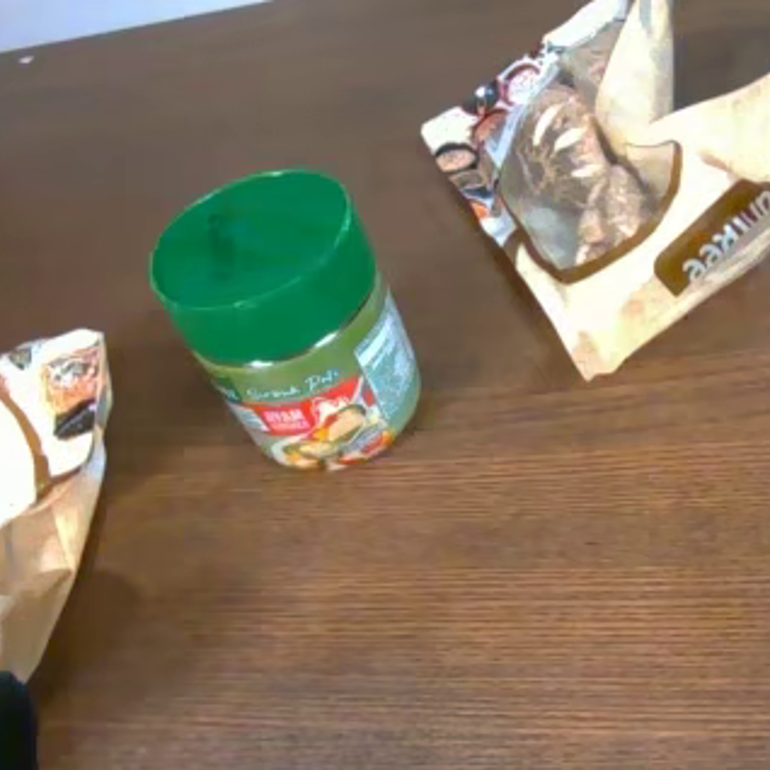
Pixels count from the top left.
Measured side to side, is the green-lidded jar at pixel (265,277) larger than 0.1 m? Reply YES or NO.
NO
